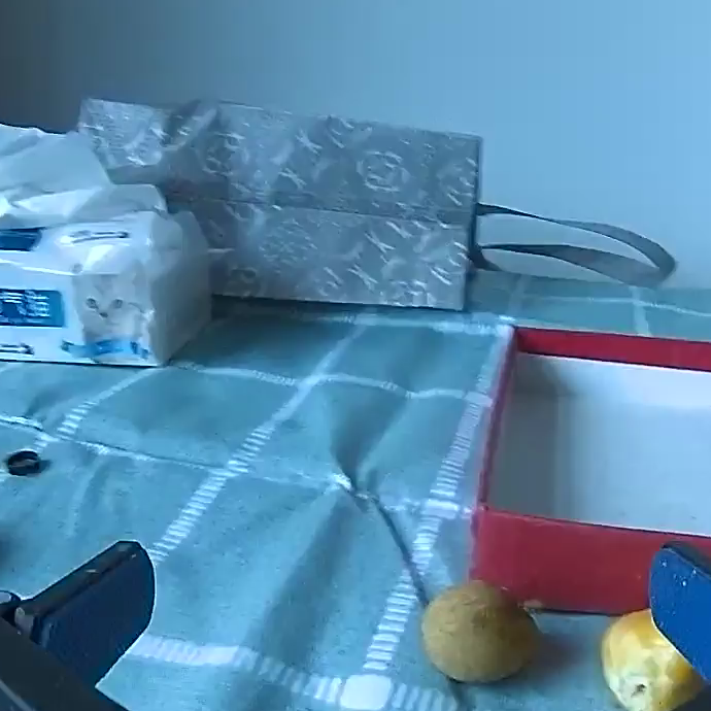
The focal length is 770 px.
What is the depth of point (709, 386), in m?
0.379
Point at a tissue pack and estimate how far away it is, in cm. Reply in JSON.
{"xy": [105, 294], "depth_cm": 39.3}
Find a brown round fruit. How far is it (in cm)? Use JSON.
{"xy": [477, 633], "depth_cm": 19.5}
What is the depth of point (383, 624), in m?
0.223
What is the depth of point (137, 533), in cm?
26.4
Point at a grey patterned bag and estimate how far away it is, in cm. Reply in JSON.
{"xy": [306, 205], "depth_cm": 50.5}
